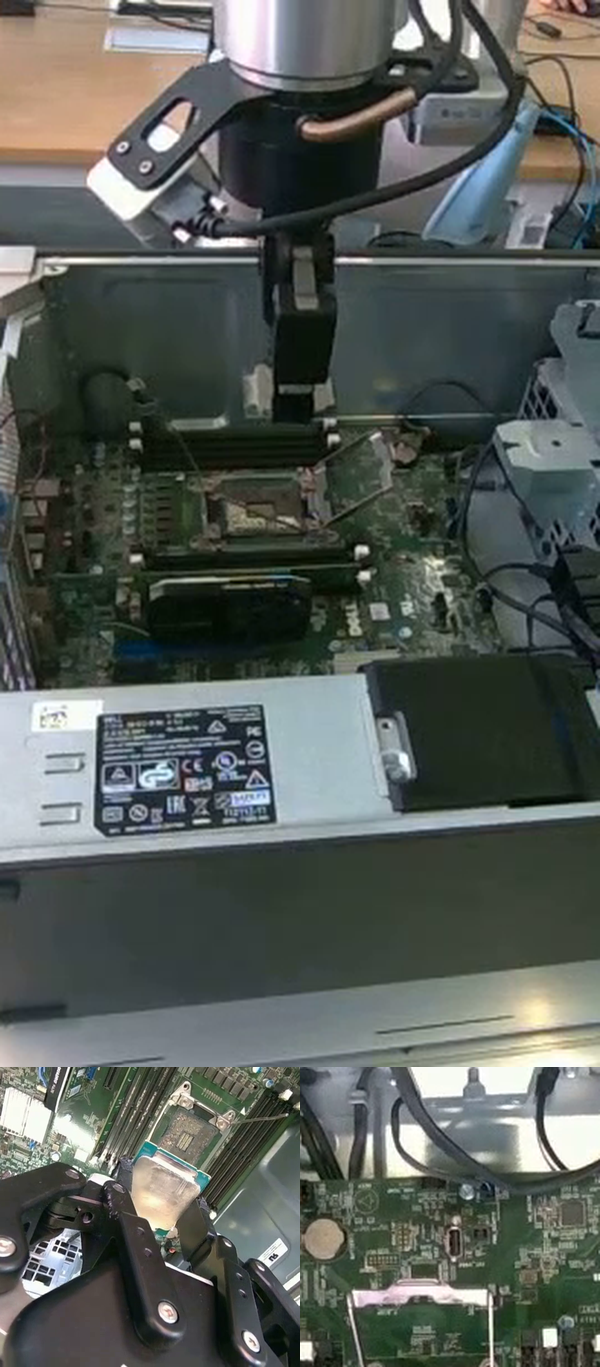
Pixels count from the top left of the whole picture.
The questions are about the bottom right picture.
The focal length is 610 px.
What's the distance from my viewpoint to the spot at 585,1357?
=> roughly 11.1 inches
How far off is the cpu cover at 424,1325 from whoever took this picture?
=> roughly 11.6 inches
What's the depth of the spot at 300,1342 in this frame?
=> roughly 11.1 inches
